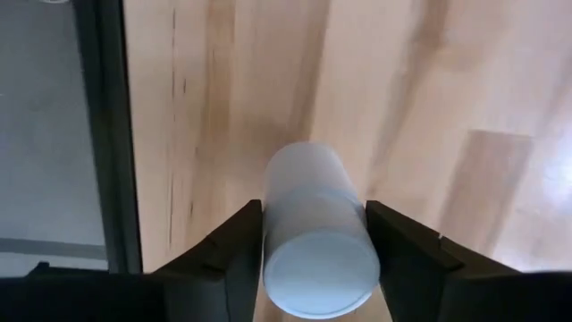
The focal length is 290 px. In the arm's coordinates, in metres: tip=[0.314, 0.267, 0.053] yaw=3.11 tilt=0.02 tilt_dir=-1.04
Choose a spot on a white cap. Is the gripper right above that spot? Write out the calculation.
White cap: pixel (317, 269)
Going straight down, the gripper lands at: (319, 210)
Error right in the picture: about -0.004 m
Error up in the picture: about 0.000 m
Picture right, in the arm's axes = (cos(yaw), sin(yaw)) = (cos(3.11), sin(3.11)) = (-1.000, 0.032)
Picture up, in the arm's axes = (-sin(yaw), cos(yaw)) = (-0.032, -1.000)
Move = error right * picture right + error up * picture up = -0.004 * (-1.000, 0.032) + 0.000 * (-0.032, -1.000) = (0.004, 0.000) m
New position = tip + move = (0.314, 0.267) + (0.004, 0.000) = (0.318, 0.267) m
Length of the move = sqrt(0.004^2 + 0.000^2) = 0.004 m
Lined up (within 0.02 m)? 0.004 < 0.02, so yes
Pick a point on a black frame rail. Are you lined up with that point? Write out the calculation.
Black frame rail: pixel (108, 134)
Going straight down, the gripper lands at: (319, 210)
Error right in the picture: about -0.110 m
Error up in the picture: about 0.016 m
Picture right, in the arm's axes = (cos(yaw), sin(yaw)) = (cos(3.11), sin(3.11)) = (-1.000, 0.032)
Picture up, in the arm's axes = (-sin(yaw), cos(yaw)) = (-0.032, -1.000)
Move = error right * picture right + error up * picture up = -0.110 * (-1.000, 0.032) + 0.016 * (-0.032, -1.000) = (0.109, -0.020) m
New position = tip + move = (0.314, 0.267) + (0.109, -0.020) = (0.423, 0.247) m
Length of the move = sqrt(0.109^2 + (-0.020)^2) = 0.111 m
Lined up (within 0.02 m)? 0.111 >= 0.02, so no
